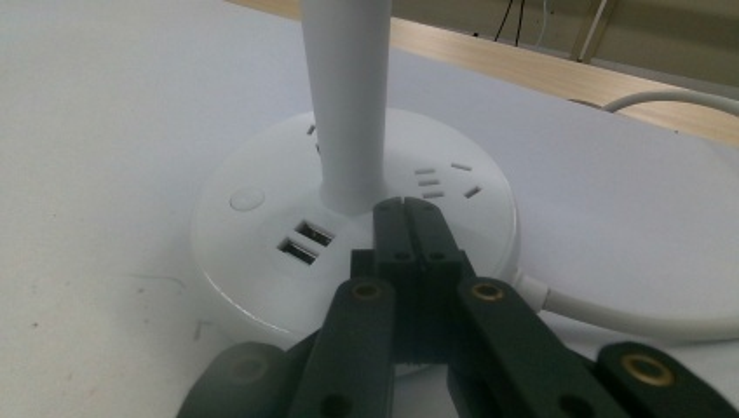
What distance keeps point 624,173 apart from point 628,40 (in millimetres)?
1235

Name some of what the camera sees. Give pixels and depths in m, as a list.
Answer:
- stem (347, 105): 0.099 m
- round button (246, 199): 0.132 m

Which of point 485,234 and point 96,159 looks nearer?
point 485,234

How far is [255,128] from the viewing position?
0.696ft

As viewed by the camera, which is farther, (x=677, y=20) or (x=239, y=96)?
(x=677, y=20)

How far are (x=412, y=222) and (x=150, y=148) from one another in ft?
0.56

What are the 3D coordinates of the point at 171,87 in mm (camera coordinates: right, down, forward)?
(-127, -79, 243)

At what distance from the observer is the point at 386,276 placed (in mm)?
78

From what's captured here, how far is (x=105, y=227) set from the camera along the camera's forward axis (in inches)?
6.44

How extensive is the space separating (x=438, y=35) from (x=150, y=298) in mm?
315

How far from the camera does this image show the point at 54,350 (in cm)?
12.7

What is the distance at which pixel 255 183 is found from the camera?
0.14 meters

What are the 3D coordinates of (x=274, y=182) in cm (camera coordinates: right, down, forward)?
(-3.4, -1.0, 13.8)

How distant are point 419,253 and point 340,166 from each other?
4.3 cm

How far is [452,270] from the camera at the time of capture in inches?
3.02

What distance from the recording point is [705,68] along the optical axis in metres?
1.08

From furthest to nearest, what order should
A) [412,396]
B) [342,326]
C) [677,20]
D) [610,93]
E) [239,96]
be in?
[677,20]
[610,93]
[239,96]
[412,396]
[342,326]

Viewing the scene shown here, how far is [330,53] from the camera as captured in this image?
90mm
